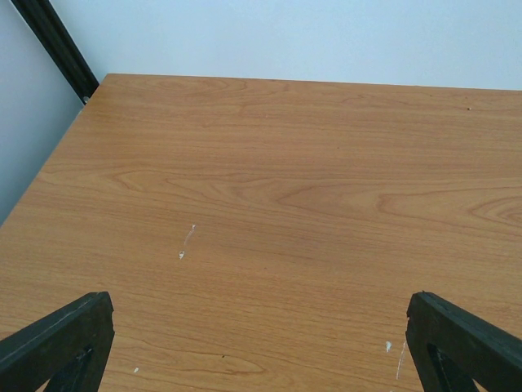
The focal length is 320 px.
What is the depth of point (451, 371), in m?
0.08
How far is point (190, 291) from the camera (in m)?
0.30
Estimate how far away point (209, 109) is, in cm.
44.3
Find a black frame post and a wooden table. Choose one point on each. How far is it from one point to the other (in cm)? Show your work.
Black frame post: at (57, 45), depth ≈ 45.4 cm
Wooden table: at (269, 188), depth ≈ 35.9 cm
Gap in the image plane ≈ 36.7 cm
Depth gap = 45.4 - 35.9 = 9.5 cm
Straight-line distance = √(gap in the image plane² + depth gap²) = √(36.7² + 9.5²) = 37.9 cm
